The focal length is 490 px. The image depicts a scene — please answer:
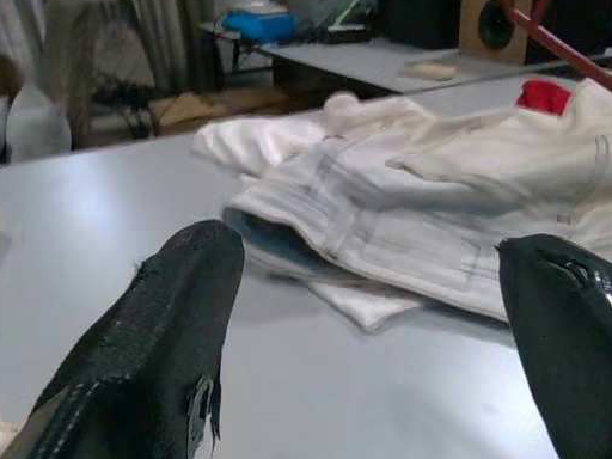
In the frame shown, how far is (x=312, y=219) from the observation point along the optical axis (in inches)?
13.93

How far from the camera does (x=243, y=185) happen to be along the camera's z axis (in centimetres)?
55.4

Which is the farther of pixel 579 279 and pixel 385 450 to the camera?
pixel 385 450

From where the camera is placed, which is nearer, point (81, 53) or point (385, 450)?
point (385, 450)

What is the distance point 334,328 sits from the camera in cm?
33.6

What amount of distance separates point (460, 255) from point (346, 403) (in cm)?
13.5

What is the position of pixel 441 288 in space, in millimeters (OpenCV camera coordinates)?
(92, 40, 327)

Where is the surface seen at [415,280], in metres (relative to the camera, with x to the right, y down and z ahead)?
(0.076, 0.035, 0.335)

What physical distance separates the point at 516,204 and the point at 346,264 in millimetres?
135

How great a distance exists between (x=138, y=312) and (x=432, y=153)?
363 millimetres

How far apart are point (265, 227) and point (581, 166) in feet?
0.802

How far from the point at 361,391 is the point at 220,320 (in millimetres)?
217

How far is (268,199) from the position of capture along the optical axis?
1.177 feet

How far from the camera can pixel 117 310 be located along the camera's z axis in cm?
7.0

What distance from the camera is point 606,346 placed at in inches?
2.58

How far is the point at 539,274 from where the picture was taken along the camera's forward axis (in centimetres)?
8.2

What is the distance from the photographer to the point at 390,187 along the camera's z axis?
0.362m

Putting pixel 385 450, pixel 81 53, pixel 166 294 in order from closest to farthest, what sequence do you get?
pixel 166 294 → pixel 385 450 → pixel 81 53

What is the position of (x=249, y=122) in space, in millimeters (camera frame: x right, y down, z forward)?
(-76, -144, 654)

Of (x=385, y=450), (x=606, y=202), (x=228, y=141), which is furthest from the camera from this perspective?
(x=228, y=141)

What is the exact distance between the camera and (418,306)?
34.2 centimetres

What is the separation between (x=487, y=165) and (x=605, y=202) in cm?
9.0

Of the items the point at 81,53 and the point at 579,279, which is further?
the point at 81,53
